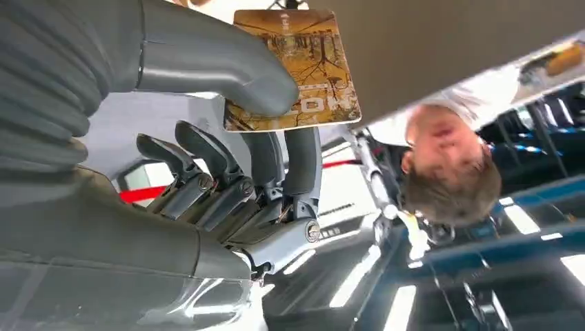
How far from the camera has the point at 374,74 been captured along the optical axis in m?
0.29

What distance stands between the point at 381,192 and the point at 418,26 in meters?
1.76

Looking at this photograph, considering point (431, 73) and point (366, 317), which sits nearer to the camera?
point (431, 73)

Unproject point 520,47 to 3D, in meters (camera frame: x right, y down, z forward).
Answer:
(0.178, -0.094, 0.231)

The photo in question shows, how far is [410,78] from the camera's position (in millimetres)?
270

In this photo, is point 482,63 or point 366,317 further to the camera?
point 366,317

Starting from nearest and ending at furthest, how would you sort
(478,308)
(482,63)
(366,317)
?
(482,63) < (478,308) < (366,317)

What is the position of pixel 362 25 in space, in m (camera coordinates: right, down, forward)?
(0.071, -0.146, 0.303)

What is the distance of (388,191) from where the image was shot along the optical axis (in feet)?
6.35

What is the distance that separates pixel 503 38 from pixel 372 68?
10.6 cm

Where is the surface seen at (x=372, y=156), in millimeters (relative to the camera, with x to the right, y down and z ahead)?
(529, -72, 1976)

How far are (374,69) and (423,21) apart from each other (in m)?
0.06

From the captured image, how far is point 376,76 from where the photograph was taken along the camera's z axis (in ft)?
0.94

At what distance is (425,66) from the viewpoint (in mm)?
265

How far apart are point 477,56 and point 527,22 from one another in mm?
40

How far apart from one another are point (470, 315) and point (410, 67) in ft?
7.18

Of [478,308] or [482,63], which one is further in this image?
[478,308]

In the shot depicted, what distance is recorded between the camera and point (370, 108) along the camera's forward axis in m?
0.28

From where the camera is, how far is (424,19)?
0.27 m

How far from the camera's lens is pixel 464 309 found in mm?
1921

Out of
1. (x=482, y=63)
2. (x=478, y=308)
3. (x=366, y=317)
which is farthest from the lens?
(x=366, y=317)

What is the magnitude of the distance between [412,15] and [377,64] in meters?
0.05

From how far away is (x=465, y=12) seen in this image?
25.6 cm
